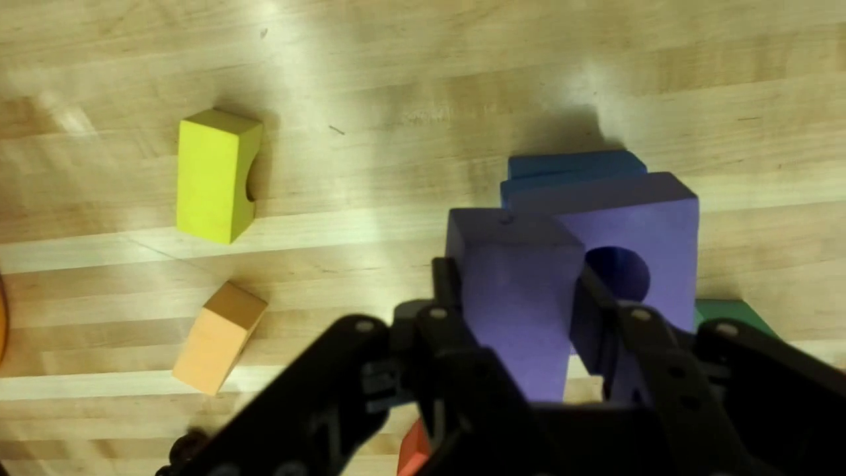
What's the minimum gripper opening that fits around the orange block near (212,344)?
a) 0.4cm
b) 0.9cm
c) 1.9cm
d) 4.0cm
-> d
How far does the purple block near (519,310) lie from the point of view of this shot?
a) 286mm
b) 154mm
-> b
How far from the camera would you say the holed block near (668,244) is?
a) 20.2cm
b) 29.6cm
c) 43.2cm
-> a
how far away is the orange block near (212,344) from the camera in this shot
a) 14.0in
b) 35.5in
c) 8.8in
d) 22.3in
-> a
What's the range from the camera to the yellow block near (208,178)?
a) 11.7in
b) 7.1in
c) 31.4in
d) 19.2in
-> a
